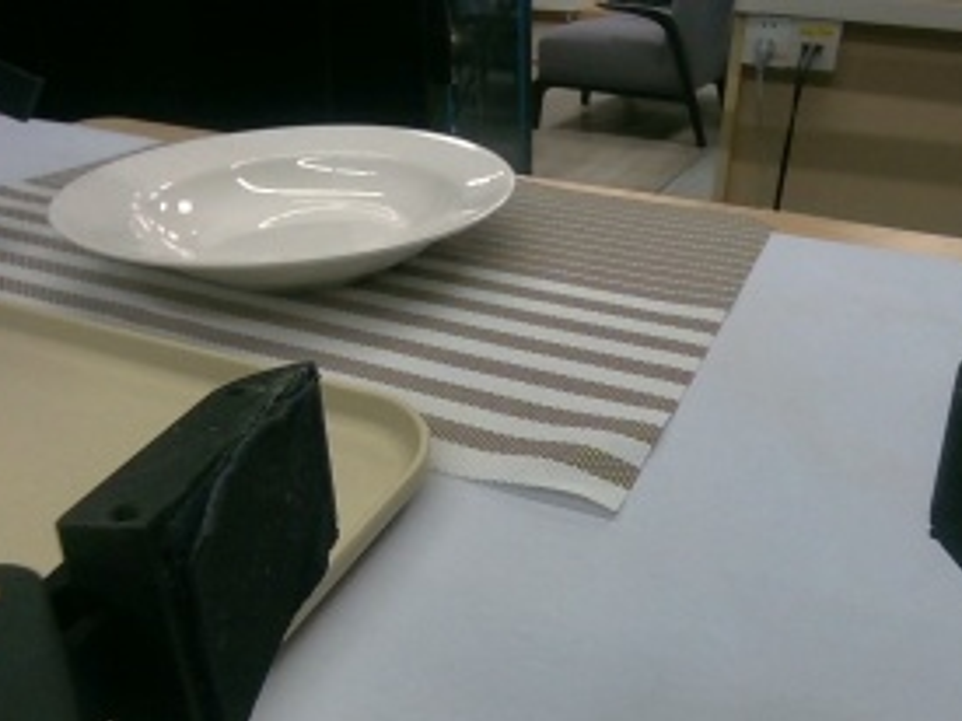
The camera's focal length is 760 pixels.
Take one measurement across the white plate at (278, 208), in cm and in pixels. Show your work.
Actual size ≈ 19.7 cm
Opposite edges: (54, 226), (507, 191)
Size in the image = √((507 - 54)² + (226 - 191)²) = 454 px
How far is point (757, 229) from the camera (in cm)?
43.7
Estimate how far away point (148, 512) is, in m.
0.07
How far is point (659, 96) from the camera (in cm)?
308.1
